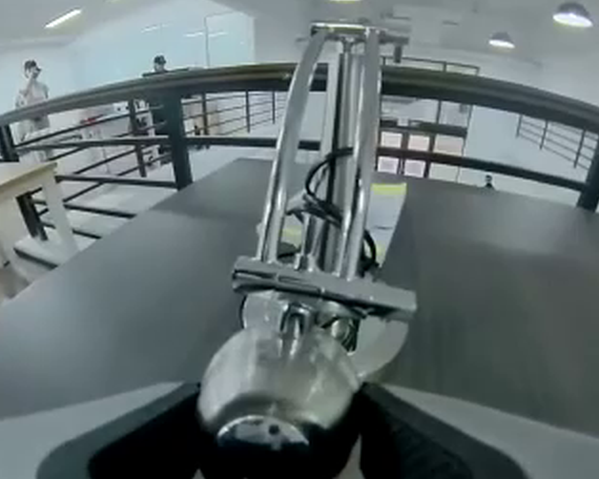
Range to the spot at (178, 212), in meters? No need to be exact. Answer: 0.5
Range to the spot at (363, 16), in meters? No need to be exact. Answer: 4.7
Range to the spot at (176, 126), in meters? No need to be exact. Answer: 0.9
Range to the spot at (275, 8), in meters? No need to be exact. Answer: 4.1
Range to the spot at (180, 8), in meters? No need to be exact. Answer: 3.9
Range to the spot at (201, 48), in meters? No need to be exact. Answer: 4.3
